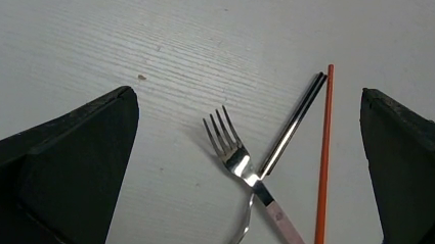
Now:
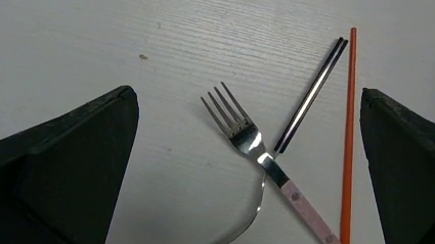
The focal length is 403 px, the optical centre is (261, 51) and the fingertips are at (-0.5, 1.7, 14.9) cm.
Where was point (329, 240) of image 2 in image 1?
out of view
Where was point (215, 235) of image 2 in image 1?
out of view
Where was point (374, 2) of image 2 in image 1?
[347, 44]
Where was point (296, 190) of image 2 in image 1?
[280, 210]
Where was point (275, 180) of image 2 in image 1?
[263, 200]
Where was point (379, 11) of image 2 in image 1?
[351, 52]
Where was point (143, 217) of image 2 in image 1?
[134, 235]
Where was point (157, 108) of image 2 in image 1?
[151, 128]
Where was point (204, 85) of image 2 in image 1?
[198, 108]
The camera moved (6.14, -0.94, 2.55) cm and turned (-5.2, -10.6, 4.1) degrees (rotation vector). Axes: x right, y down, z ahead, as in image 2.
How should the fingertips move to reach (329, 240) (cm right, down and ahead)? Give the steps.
In image 1: out of view, so can't triangulate
Estimated depth: about 32.9 cm
Right of the camera: about 5.6 cm
Down from the camera: about 15.6 cm
Offset = (right, down, depth) - fingertips = (5.6, 15.6, 32.9) - (-0.5, 1.7, 14.9) = (6.1, 13.9, 18.0) cm
Between the fingers? no
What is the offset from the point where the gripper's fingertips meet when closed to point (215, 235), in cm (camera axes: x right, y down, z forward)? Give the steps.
In image 1: out of view, so can't triangulate
Estimated depth: about 32.2 cm
Right of the camera = (x - centre x) * depth / focal length = (215 - 261) * 32.2 / 403 = -3.7 cm
Down from the camera = (y - centre y) * depth / focal length = (235 - 51) * 32.2 / 403 = 14.7 cm
Offset = (right, down, depth) - fingertips = (-3.7, 14.7, 32.2) - (-0.5, 1.7, 14.9) = (-3.2, 13.0, 17.3) cm
Between the fingers? no
